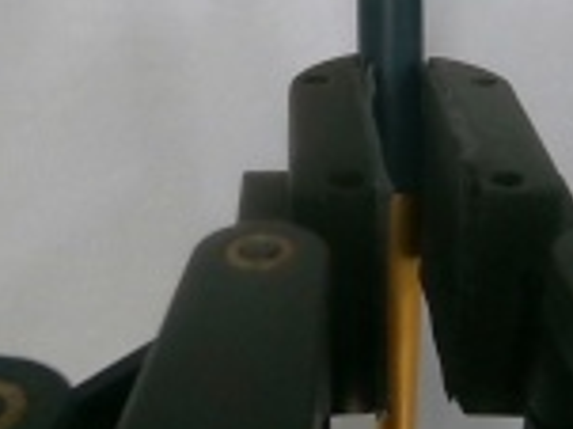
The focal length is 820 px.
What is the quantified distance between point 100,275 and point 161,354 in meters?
0.079

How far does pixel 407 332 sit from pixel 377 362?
17 millimetres

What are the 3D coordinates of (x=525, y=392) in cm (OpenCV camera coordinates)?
(2.5, 1.9, 8.4)

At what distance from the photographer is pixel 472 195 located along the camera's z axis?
7.9cm

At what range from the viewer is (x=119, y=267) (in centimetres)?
14.2

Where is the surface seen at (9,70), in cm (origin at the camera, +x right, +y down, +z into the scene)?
(-4.7, -2.5, 14.5)

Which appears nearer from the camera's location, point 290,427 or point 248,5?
point 290,427

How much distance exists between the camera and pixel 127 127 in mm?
144

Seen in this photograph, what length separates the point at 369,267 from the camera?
0.271 ft

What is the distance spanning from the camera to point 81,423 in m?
0.067

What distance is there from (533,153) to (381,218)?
18 millimetres

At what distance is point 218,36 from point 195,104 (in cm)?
1.3

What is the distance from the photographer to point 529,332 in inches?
3.24

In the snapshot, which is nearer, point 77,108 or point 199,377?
point 199,377

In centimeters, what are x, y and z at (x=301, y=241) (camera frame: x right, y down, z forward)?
(0.2, 0.3, 7.9)

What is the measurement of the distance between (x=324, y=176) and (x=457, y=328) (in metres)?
0.021

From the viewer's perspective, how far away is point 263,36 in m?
0.146

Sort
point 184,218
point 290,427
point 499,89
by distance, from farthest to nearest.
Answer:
point 184,218 → point 499,89 → point 290,427

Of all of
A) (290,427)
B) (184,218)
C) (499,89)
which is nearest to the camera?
(290,427)

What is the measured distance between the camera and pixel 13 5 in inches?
5.75

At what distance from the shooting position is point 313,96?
9.6 cm
